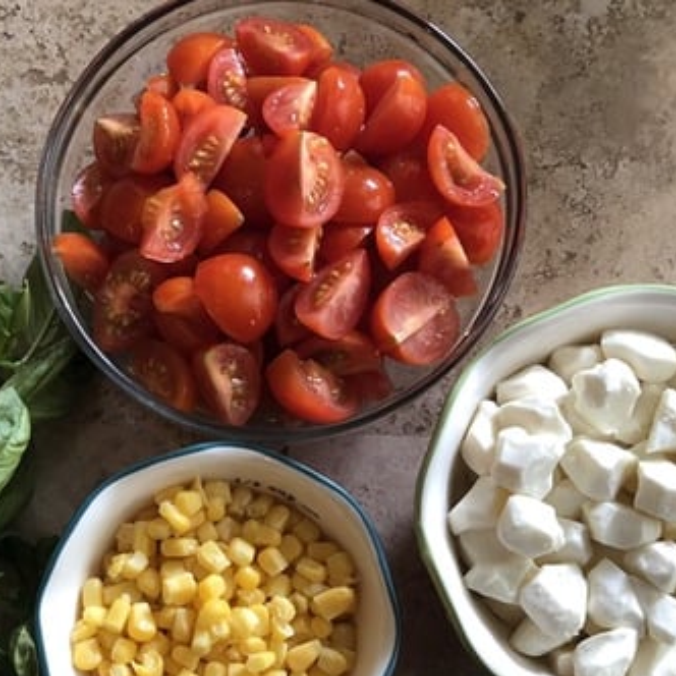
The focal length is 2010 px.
does the bowl of corn at (218, 626) exceed 960 millimetres in distance from the camera
Answer yes or no. Answer: No.
Distance of the bowl of mozzarella at (648, 510) from camera < 1000 millimetres? Answer yes or no. Answer: Yes.
what depth is the halved cherry tomato at (125, 304) at
In mm, please. Answer: 576 millimetres.
What's the depth of the point at (7, 70) in this frame (mm)? Answer: 627 millimetres.
How far is the point at (593, 204) from where the picture was taken (mm)? Answer: 624 millimetres.
please estimate depth for the point at (286, 565)
In mm, please. Answer: 593 millimetres.
